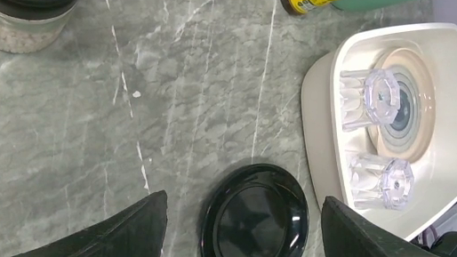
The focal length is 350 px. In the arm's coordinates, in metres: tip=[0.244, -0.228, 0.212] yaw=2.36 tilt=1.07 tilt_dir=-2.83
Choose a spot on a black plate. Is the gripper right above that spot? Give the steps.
Black plate: at (253, 236)
Going straight down, the gripper lands at: (107, 180)
Gap right in the picture ≈ 0.157 m
Gap up in the picture ≈ -0.066 m
Picture right, in the arm's axes = (cos(yaw), sin(yaw)) = (cos(2.36), sin(2.36)) = (-0.710, 0.704)
Picture up, in the arm's axes = (-sin(yaw), cos(yaw)) = (-0.704, -0.710)
Move = gap right × picture right + gap up × picture up = 0.157 × (-0.710, 0.704) + (-0.066) × (-0.704, -0.710) = (-0.065, 0.157) m
Target = tip + move = (0.244, -0.228) + (-0.065, 0.157) = (0.179, -0.071) m
Length of the move = √((-0.065)² + 0.157²) = 0.170 m
Lined up (within 0.02 m)? 0.170 ≥ 0.02, so no
